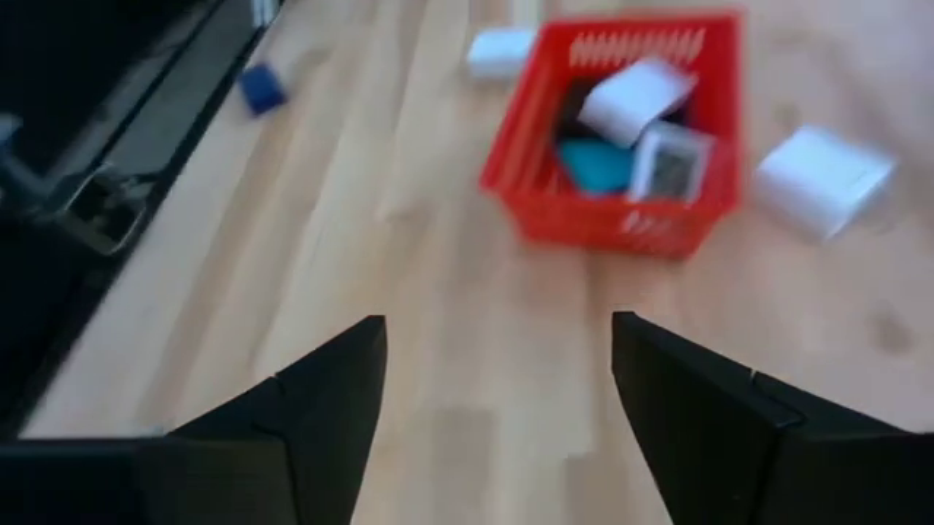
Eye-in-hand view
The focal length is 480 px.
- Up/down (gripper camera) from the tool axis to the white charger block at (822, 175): up
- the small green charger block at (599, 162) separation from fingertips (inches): 7
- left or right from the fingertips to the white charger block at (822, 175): right
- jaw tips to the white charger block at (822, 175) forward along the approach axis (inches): 5
